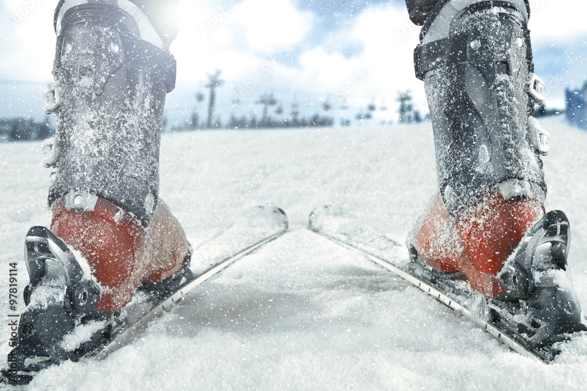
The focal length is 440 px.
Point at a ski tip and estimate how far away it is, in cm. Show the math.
Pixel: (274, 215)
Edge pixels: (255, 206), (289, 223)
Span in pixels = √((289 − 255)² + (223 − 206)²) = 38 px
Real span ≈ 11.1 cm
Depth = focal length × real span / span in pixels = 440 × 11.1 / 38 = 128.5 cm
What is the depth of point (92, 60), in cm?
65.7
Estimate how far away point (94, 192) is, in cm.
64.1
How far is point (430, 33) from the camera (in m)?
0.782
